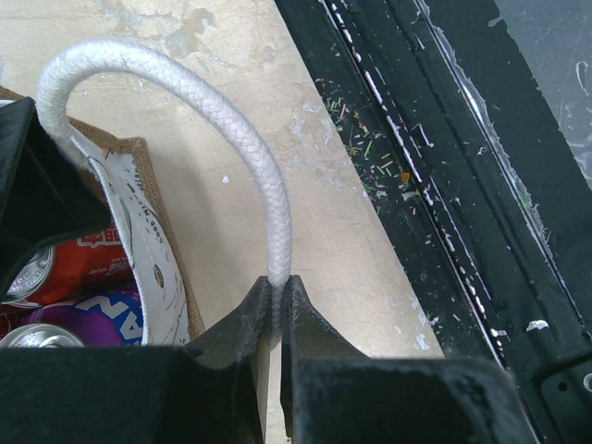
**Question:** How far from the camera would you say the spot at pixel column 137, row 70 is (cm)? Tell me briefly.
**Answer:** Maybe 10.8 centimeters.

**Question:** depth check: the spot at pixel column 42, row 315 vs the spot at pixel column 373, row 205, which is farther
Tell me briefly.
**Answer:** Farther: the spot at pixel column 373, row 205

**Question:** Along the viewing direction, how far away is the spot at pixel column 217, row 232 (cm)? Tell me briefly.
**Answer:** It's about 28.8 centimeters away.

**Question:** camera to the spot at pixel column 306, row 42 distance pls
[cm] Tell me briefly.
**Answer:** Close to 30.7 centimeters.

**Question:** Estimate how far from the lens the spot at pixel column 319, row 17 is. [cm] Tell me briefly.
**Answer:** Roughly 30.6 centimeters.

